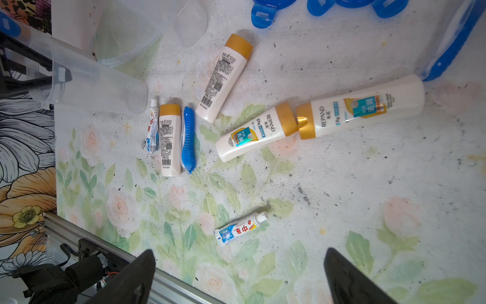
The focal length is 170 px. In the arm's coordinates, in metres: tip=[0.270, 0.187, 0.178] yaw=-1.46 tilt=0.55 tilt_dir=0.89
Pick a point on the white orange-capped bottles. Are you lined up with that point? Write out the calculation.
White orange-capped bottles: at (252, 133)
Spot straight below the gripper: (285, 186)
Offset right in the picture: about -0.042 m
Offset up in the picture: about 0.072 m
Picture right, in the arm's axes = (cos(yaw), sin(yaw)) = (cos(-1.46), sin(-1.46)) = (0.111, -0.994)
Picture up, in the arm's axes = (-sin(yaw), cos(yaw)) = (0.994, 0.111)
Move = offset right * picture right + offset up * picture up = -0.042 * (0.111, -0.994) + 0.072 * (0.994, 0.111) = (0.067, 0.050) m
Target = tip + move = (0.270, 0.187) + (0.067, 0.050) = (0.337, 0.237) m
Length of the move = sqrt(0.067^2 + 0.050^2) = 0.084 m
Lined up (within 0.02 m)? 0.084 >= 0.02, so no
